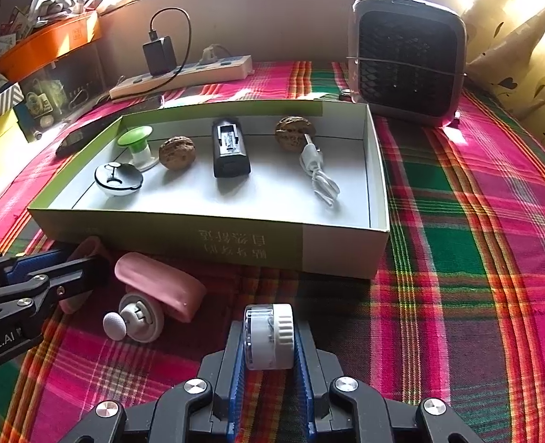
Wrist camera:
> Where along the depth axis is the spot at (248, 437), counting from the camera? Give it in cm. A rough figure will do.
9 centimetres, roughly.
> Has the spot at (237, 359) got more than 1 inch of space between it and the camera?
yes
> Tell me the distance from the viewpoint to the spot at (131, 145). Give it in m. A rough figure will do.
About 0.23 metres.
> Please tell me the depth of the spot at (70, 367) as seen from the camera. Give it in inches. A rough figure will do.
5 inches, roughly.
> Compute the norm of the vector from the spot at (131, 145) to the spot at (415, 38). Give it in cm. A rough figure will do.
I get 27 centimetres.
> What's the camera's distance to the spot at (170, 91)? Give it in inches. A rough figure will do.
Approximately 17 inches.
